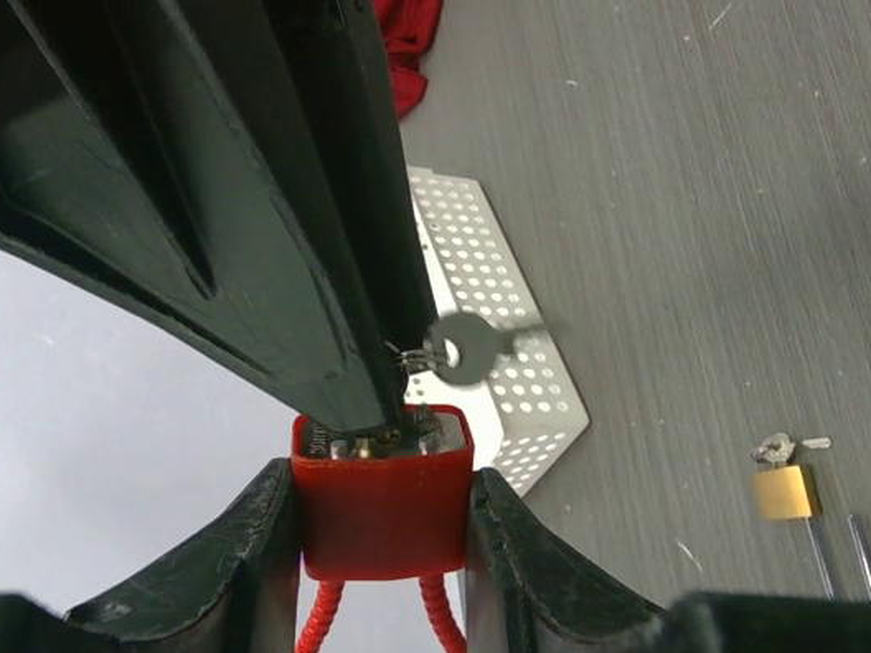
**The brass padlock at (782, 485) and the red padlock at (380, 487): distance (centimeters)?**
30.9 cm

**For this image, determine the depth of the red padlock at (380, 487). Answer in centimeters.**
12.7 cm

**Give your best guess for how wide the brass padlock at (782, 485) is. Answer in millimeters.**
28 mm

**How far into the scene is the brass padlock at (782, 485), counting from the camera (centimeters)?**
35.9 cm

